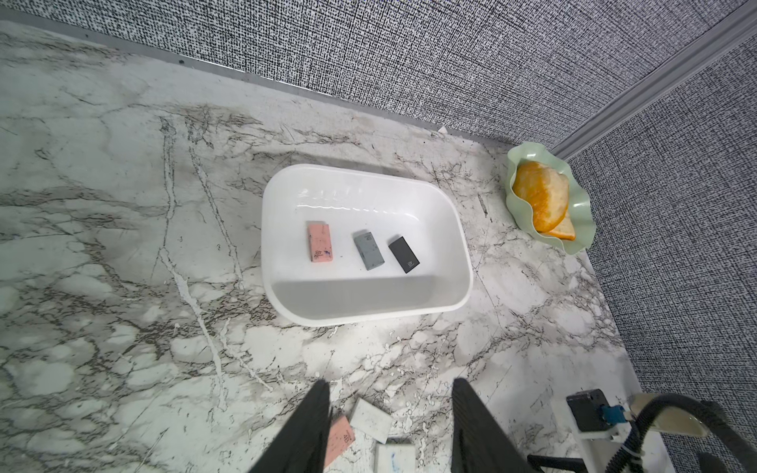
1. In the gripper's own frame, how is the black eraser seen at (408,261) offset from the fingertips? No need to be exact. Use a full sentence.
The hand-frame displacement from the fingertips to the black eraser seen at (408,261) is 3 cm to the right, 10 cm down and 24 cm forward.
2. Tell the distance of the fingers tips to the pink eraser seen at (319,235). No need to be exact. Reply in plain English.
Distance from the fingertips to the pink eraser seen at (319,235): 24 cm.
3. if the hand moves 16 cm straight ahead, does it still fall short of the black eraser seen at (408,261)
Yes.
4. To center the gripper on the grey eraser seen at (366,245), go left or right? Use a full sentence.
Aligning the TCP with the grey eraser seen at (366,245) requires a shift to the left.
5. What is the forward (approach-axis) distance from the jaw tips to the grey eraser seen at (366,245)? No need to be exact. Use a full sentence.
Along the tool axis, the grey eraser seen at (366,245) sits beyond the tool tip by 24 cm.
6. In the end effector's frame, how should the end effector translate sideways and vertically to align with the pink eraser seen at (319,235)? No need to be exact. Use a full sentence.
To line the gripper up with the pink eraser seen at (319,235) in its own frame, it should move 8 cm to the left and 5 cm down.
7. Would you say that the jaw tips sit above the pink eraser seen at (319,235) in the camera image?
No.
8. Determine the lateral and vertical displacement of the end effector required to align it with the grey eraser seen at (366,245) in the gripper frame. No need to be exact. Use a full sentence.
To center the grey eraser seen at (366,245) on the tool axis, the gripper moves 3 cm to the left and 7 cm down.
